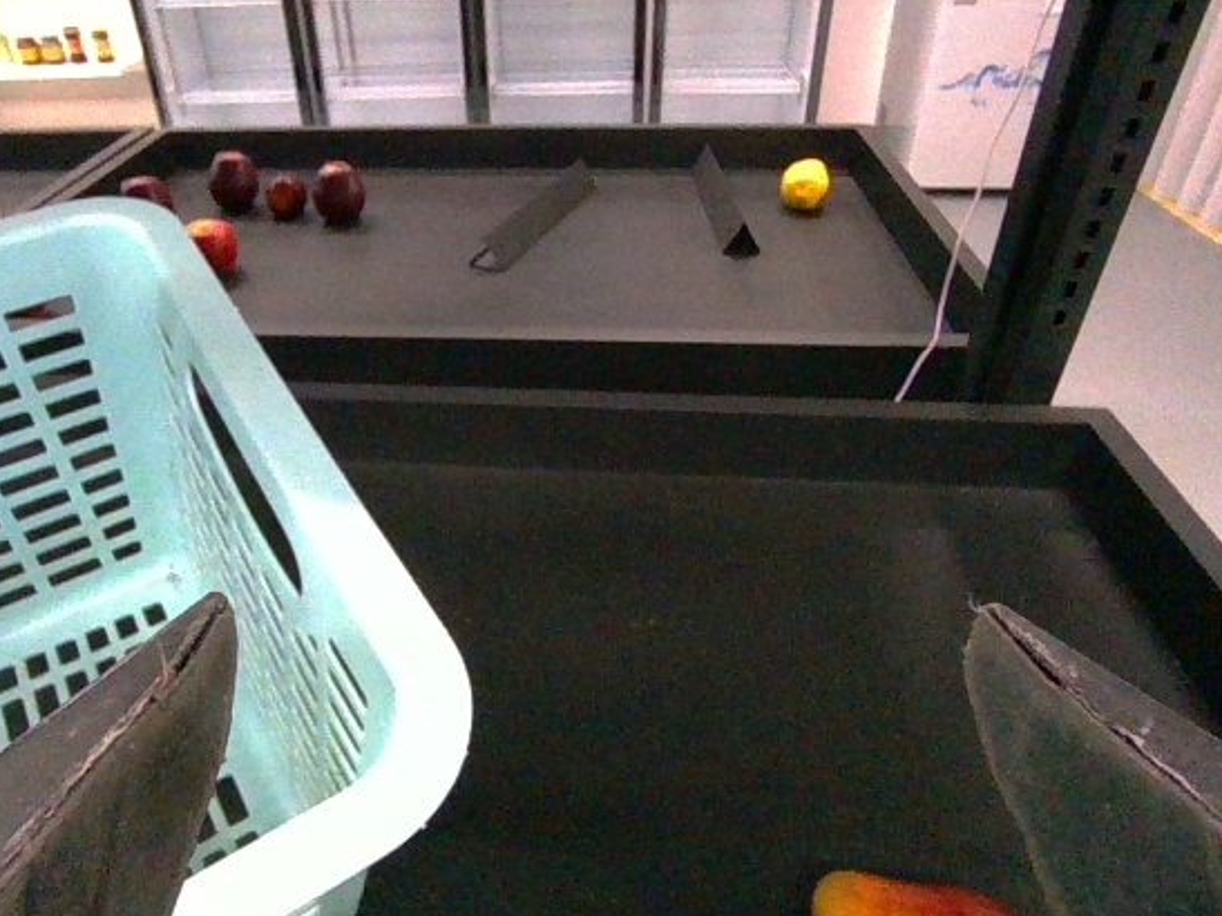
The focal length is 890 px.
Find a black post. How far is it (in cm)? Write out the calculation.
Pixel: (1075, 135)
Edge pixels: (1035, 114), (1145, 158)
Apparent size = √((1145 - 1035)² + (158 - 114)²) = 118 px
Actual size ≈ 8.3 cm
Depth = focal length · actual size / apparent size = 890 · 8.3 / 118 = 62.6 cm
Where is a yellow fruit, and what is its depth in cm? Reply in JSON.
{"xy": [800, 184], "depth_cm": 125.1}
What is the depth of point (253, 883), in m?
0.17
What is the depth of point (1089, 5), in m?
0.62
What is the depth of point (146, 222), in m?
0.35
